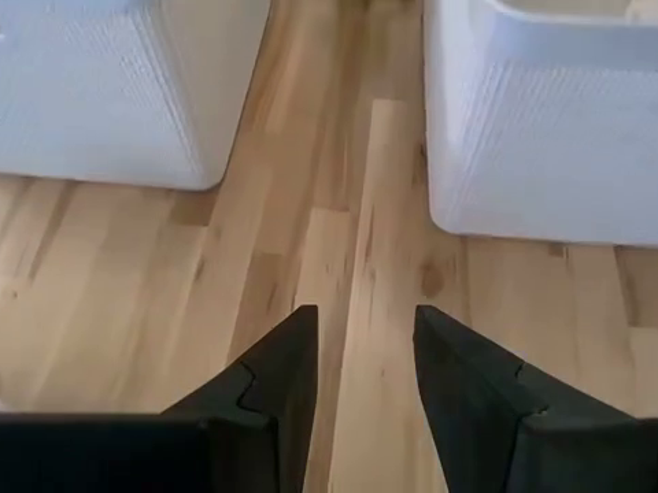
Question: The spot at pixel <583, 274> — depth, in cm?
Answer: ~36.6 cm

Question: Work out how far the spot at pixel <348, 163> is from the spot at pixel <583, 274>. Use cm.
Answer: ~22.5 cm

Question: What's the camera depth reading for the spot at pixel <14, 291>, in cm?
Answer: ~36.6 cm

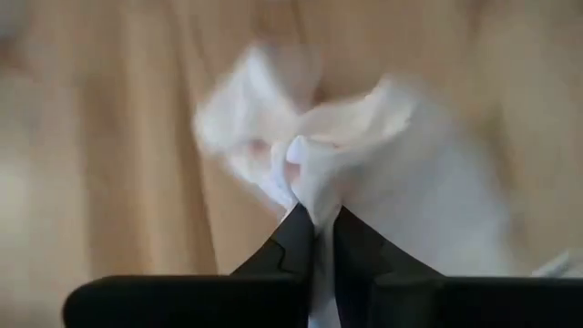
Question: The spot at pixel <303, 18> — depth, in cm?
Answer: ~23.2 cm

Question: Work out how far the spot at pixel <508, 109> is from the spot at pixel <453, 68>. Use cm.
Answer: ~4.9 cm

Question: What's the camera depth reading for the spot at pixel <508, 109>, in cm?
Answer: ~21.1 cm

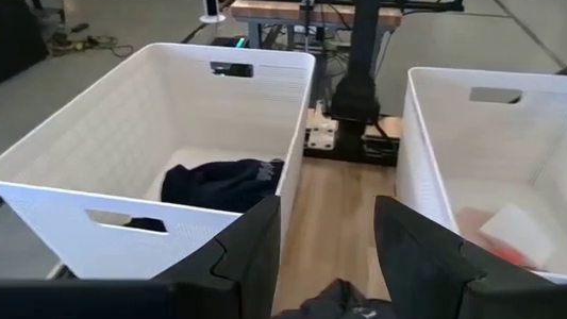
Question: The spot at pixel <513, 3> — depth, in cm?
Answer: ~419.4 cm

Question: Work out how far the spot at pixel <260, 71> is from the spot at pixel <95, 196>. Use cm.
Answer: ~36.0 cm

Question: What's the camera depth reading for the spot at pixel <426, 57>, in cm?
Answer: ~309.3 cm

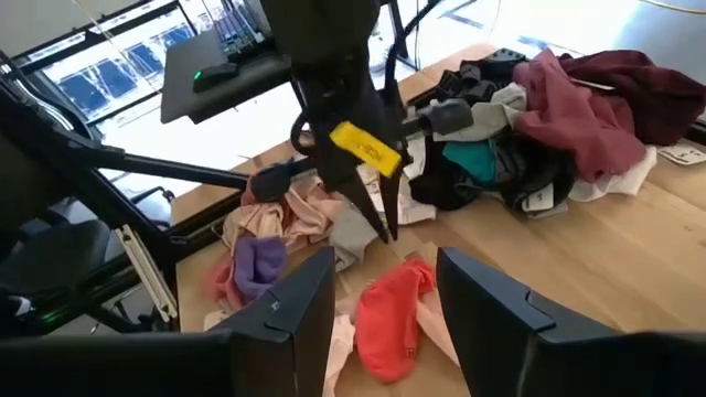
Question: The spot at pixel <611, 324> — depth, in cm?
Answer: ~35.1 cm

Question: Work out how far the spot at pixel <147, 183> is from the spot at pixel <681, 279>. Use cm.
Answer: ~273.3 cm

Question: What's the camera depth reading for the spot at pixel <661, 325>, in cm?
Answer: ~33.8 cm

